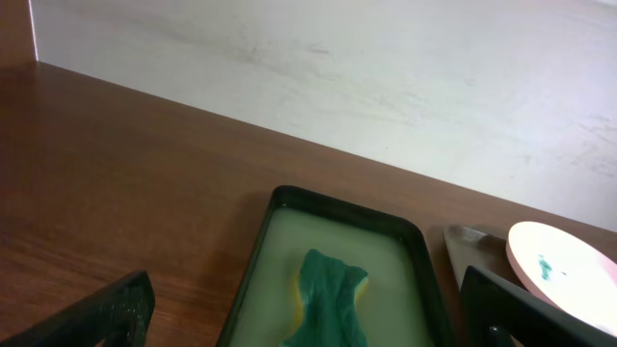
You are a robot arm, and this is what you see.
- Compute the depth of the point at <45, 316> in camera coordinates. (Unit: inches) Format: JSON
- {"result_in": 8.7}
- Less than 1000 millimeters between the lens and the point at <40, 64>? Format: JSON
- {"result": true}
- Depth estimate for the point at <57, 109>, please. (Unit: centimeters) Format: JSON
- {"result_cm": 46.0}
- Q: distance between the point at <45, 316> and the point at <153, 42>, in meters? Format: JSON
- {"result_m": 0.517}
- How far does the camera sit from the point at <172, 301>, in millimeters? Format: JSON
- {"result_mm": 258}
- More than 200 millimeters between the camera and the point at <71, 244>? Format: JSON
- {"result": true}
